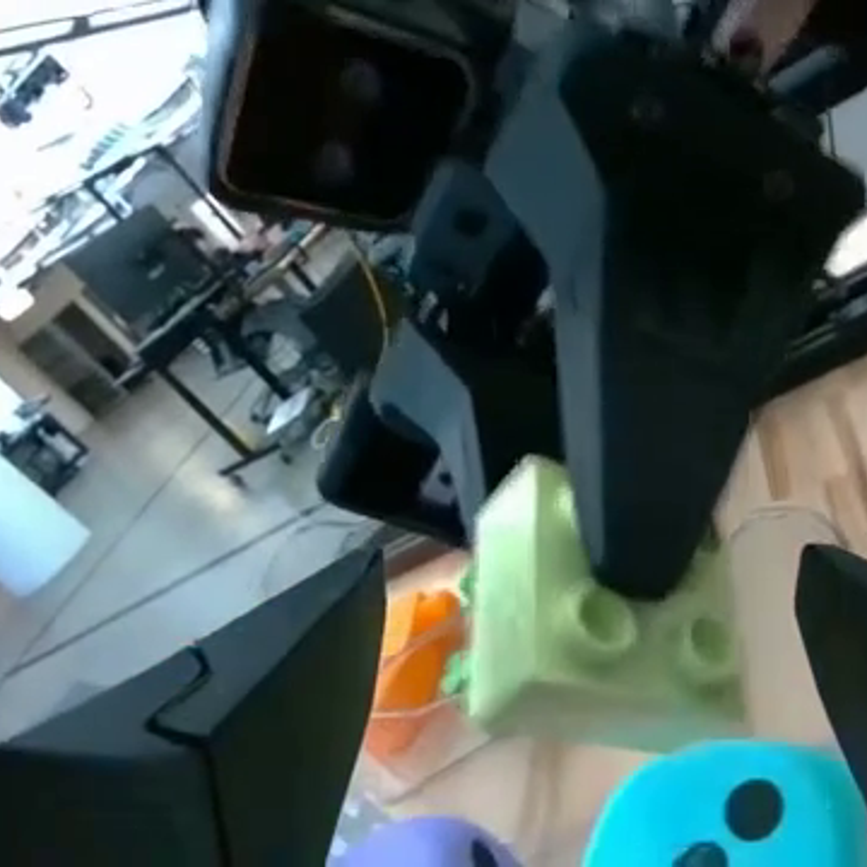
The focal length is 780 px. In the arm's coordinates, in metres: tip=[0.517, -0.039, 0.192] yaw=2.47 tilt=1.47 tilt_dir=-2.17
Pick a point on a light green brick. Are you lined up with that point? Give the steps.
Light green brick: pixel (596, 632)
Going straight down, the gripper lands at: (596, 577)
Gap right in the image ≈ 0.002 m
Gap up in the image ≈ -0.018 m
Image right, in the arm's axes = (cos(yaw), sin(yaw)) = (cos(2.47), sin(2.47)) = (-0.783, 0.622)
Image up, in the arm's axes = (-sin(yaw), cos(yaw)) = (-0.622, -0.783)
Move = gap right · image right + gap up · image up = 0.002 · (-0.783, 0.622) + (-0.018) · (-0.622, -0.783) = (0.010, 0.015) m
Target = tip + move = (0.517, -0.039) + (0.010, 0.015) = (0.527, -0.024) m
Length of the move = √(0.010² + 0.015²) = 0.018 m
Lined up (within 0.02 m)? 0.018 < 0.02, so yes
